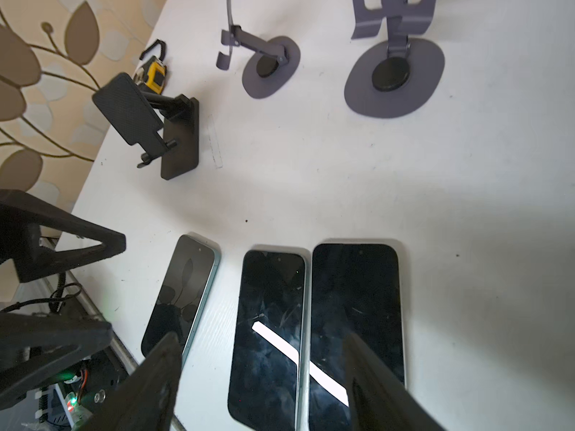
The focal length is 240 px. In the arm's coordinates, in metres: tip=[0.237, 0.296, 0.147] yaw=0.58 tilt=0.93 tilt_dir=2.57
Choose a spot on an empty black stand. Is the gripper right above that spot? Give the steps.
Empty black stand: pixel (150, 121)
Going straight down, the gripper lands at: (334, 323)
Gap right in the image ≈ -0.187 m
Gap up in the image ≈ 0.215 m
Image right, in the arm's axes = (cos(yaw), sin(yaw)) = (cos(0.58), sin(0.58)) = (0.836, 0.548)
Image up, in the arm's axes = (-sin(yaw), cos(yaw)) = (-0.548, 0.836)
Move = gap right × image right + gap up × image up = -0.187 × (0.836, 0.548) + 0.215 × (-0.548, 0.836) = (-0.274, 0.077) m
Goal = tip + move = (0.237, 0.296) + (-0.274, 0.077) = (-0.037, 0.373) m
Distance to move = √((-0.274)² + 0.077²) = 0.285 m
Lined up (within 0.02 m)? 0.285 ≥ 0.02, so no
